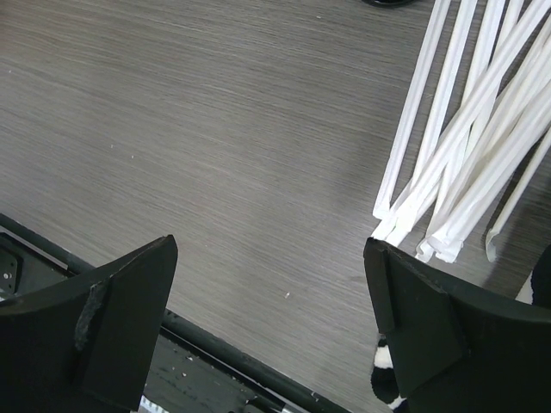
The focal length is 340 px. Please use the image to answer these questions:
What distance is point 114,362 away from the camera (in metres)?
0.096

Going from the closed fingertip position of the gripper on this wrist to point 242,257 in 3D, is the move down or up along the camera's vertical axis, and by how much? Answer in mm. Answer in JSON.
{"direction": "down", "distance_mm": 40}

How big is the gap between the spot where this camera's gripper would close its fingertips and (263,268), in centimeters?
23.2

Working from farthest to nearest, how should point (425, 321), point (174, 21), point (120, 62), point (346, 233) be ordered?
point (120, 62), point (174, 21), point (346, 233), point (425, 321)

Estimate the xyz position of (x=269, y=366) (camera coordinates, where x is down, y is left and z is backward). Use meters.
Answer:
(0.193, 0.009, -0.402)

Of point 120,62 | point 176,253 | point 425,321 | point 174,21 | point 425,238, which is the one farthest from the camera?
point 120,62

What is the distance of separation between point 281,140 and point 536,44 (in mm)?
219

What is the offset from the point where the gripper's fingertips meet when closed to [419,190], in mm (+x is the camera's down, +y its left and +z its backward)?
(-32, -127, -144)

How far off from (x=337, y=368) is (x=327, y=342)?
1.21 inches

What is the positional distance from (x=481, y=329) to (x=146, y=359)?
106 millimetres

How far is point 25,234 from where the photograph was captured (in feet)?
1.707

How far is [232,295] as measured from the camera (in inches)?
15.60

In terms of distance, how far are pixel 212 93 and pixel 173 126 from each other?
6.3 cm

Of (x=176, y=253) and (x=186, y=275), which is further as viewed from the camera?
(x=186, y=275)

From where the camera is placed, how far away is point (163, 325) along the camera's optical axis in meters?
0.465

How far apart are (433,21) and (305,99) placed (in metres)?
0.125

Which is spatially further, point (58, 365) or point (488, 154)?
point (488, 154)

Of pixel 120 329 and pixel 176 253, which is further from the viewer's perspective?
pixel 176 253

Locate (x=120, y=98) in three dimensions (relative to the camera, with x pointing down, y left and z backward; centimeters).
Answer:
(-13.1, 19.1, -40.8)

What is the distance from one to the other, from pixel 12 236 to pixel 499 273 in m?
0.668

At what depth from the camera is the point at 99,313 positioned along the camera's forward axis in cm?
8.7

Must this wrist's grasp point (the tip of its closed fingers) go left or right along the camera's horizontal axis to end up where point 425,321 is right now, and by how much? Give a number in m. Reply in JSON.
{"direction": "right", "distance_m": 0.044}

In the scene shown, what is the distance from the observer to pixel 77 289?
85 mm

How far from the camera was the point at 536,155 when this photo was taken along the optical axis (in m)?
0.259

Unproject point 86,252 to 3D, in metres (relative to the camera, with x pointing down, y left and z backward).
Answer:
(0.066, 0.268, -0.472)

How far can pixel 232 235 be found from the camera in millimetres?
383

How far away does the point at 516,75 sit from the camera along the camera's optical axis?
0.258 m
